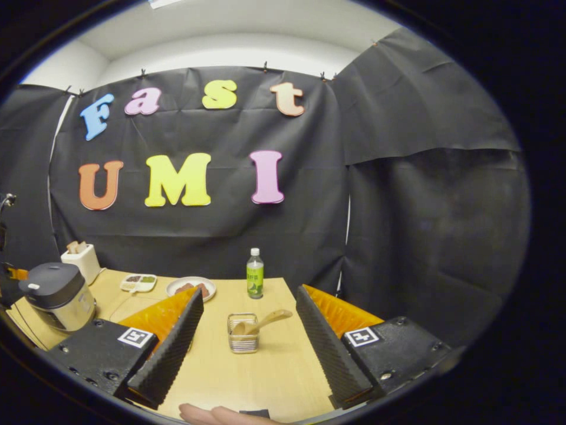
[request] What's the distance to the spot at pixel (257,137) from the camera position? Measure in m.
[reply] About 0.915 m
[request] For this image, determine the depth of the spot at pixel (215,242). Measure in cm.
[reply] About 89.8 cm
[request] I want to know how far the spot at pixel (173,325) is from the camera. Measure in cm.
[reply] About 7.4 cm
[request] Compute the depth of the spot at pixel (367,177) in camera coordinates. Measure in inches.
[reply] About 34.1 in
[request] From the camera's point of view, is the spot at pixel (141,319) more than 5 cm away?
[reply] Yes
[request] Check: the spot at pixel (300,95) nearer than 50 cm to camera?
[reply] No
